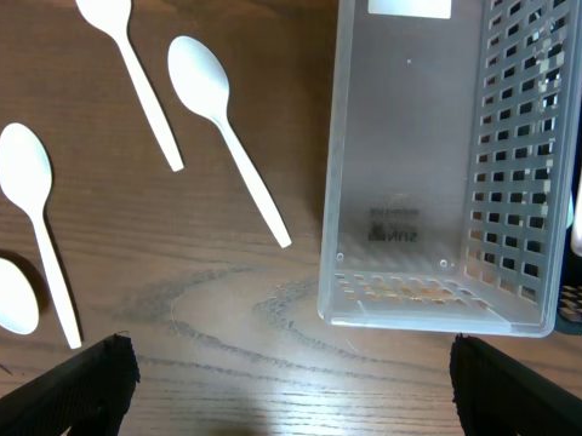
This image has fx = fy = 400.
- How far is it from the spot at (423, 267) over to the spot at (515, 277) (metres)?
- Approx. 0.066 m
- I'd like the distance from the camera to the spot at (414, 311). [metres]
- Approx. 0.220 m
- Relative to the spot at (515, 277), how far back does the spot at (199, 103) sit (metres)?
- Approx. 0.037 m
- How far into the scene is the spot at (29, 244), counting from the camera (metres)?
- Approx. 0.285 m
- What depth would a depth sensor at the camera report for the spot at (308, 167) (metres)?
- Approx. 0.289 m
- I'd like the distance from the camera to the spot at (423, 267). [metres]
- Approx. 0.297 m
